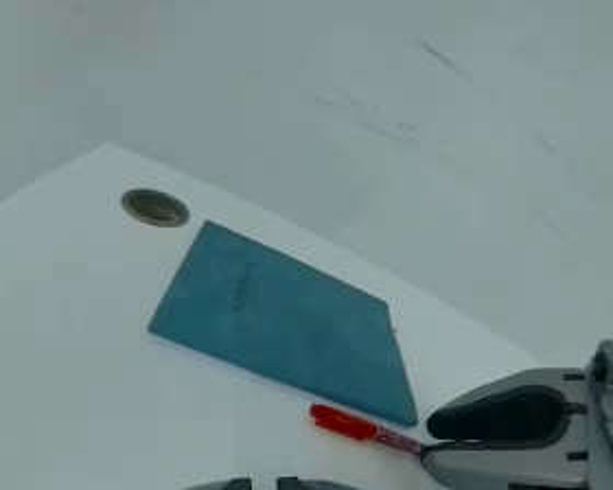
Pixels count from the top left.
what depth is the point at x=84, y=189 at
~28.0 cm
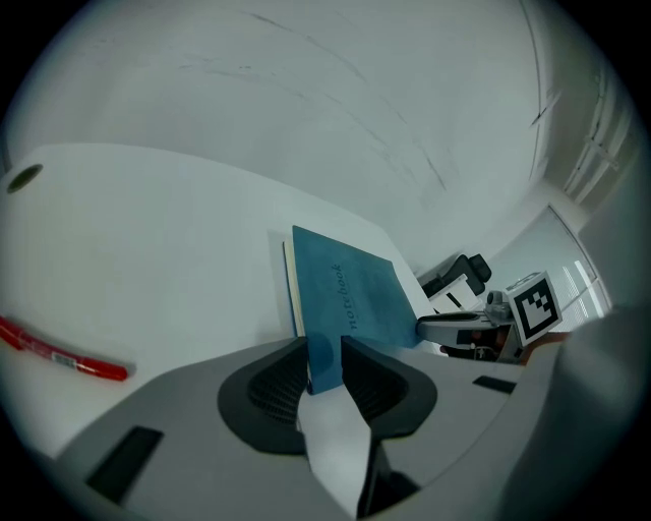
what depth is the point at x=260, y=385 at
~5.3 cm
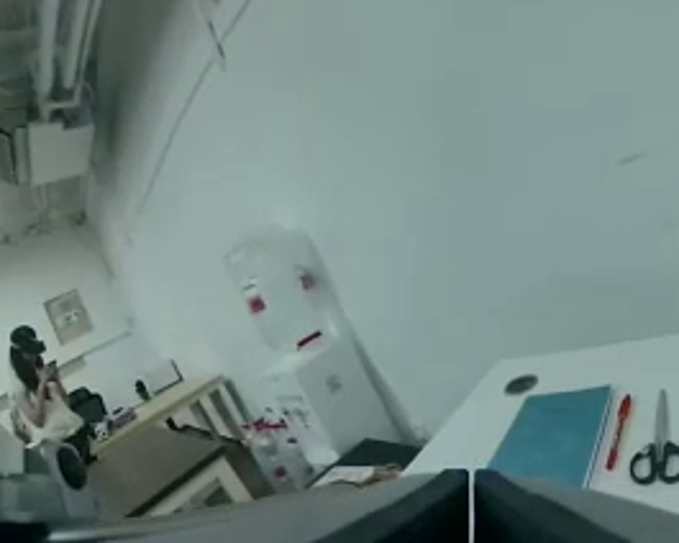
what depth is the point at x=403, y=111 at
~102.8 cm
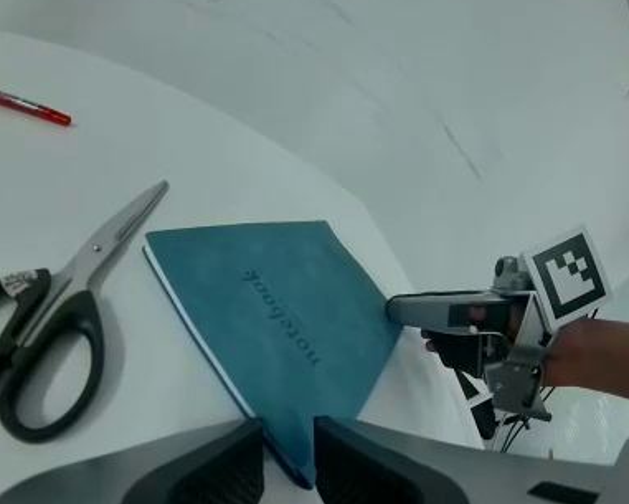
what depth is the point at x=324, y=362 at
~14.7 cm
